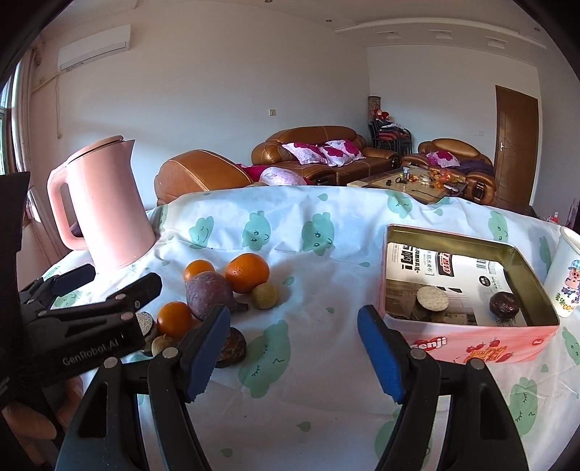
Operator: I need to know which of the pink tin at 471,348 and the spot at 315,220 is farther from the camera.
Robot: the spot at 315,220
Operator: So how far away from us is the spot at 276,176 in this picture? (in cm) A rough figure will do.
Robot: 132cm
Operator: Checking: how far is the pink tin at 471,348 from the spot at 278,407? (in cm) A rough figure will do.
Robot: 15cm
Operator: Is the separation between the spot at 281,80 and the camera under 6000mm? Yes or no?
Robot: yes
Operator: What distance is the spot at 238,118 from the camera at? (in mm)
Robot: 2229mm
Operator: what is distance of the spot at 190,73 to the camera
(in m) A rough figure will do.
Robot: 1.61m
